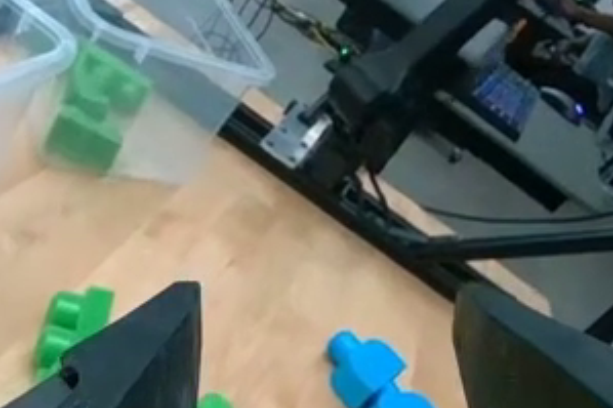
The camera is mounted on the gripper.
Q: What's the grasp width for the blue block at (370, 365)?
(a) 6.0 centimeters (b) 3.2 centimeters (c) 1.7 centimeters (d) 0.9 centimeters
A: (a)
